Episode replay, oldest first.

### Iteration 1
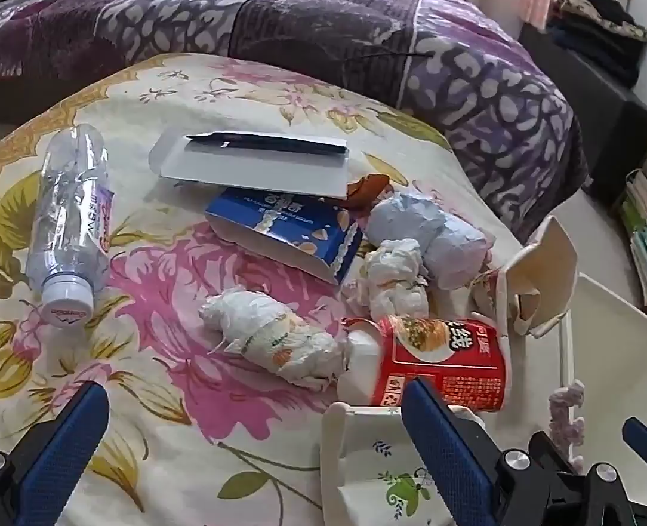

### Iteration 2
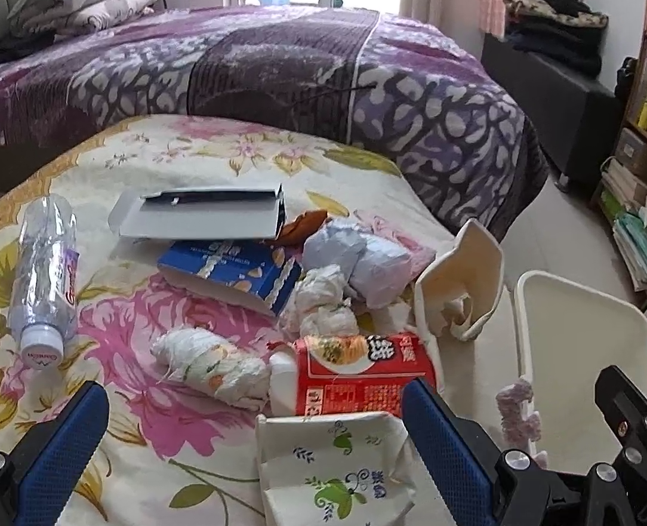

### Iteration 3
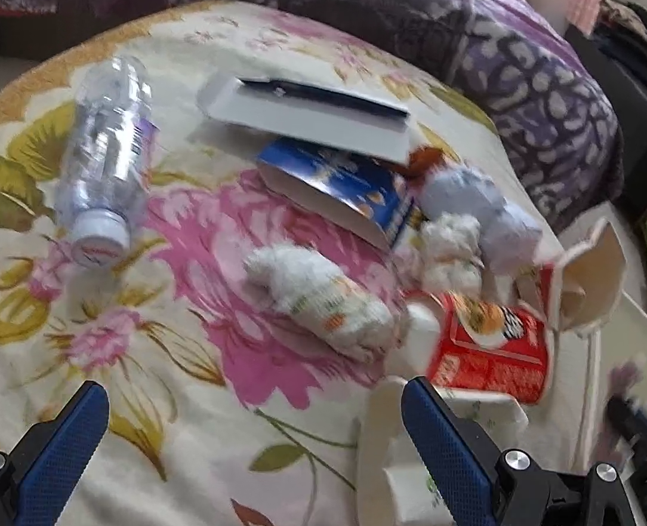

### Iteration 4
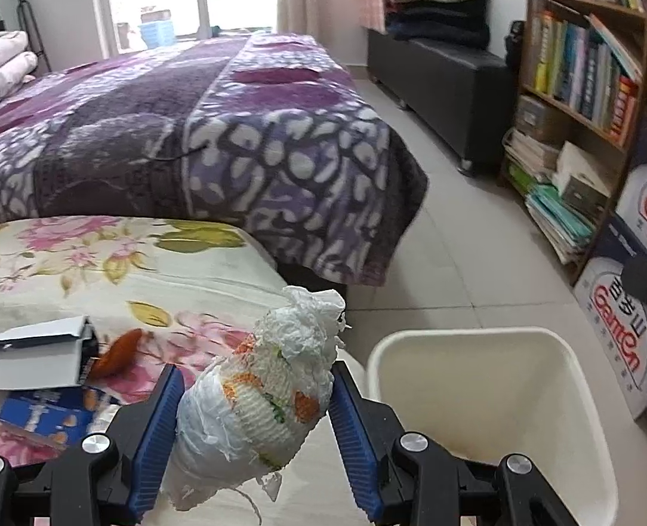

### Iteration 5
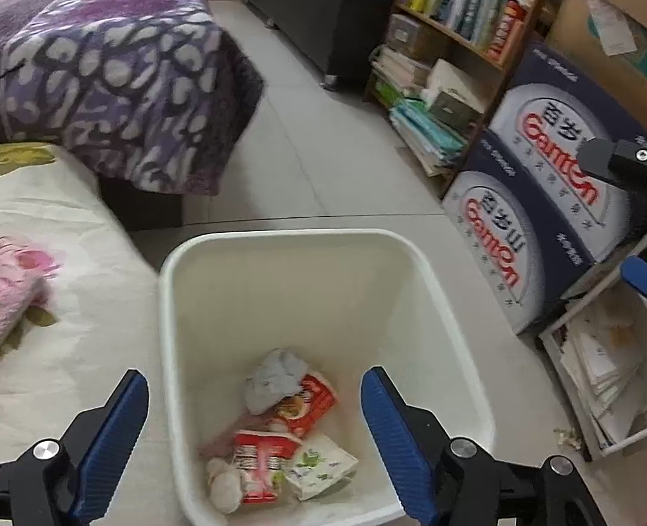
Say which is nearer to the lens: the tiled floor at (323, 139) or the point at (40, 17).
the point at (40, 17)
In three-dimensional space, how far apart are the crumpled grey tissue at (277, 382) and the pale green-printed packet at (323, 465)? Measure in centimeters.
11.7 centimeters
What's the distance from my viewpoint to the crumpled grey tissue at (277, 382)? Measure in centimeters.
41.6 centimeters
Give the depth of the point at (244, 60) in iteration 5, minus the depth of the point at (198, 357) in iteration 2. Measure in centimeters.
23.9 centimeters
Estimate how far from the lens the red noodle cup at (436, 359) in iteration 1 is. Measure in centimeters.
17.7 centimeters
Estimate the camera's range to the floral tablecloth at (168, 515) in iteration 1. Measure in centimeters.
13.6 centimeters
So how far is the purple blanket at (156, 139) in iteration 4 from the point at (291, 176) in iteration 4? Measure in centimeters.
19.6 centimeters
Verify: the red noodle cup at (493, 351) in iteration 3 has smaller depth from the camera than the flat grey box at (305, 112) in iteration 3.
yes
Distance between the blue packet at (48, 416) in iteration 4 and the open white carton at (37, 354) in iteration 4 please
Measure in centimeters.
5.6 centimeters
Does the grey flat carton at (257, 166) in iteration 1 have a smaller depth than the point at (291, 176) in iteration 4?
yes
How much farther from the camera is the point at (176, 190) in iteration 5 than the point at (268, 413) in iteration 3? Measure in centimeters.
25.7 centimeters
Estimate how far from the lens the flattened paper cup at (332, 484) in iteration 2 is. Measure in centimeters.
16.3 centimeters
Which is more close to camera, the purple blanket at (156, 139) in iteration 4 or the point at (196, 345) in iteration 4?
the point at (196, 345) in iteration 4
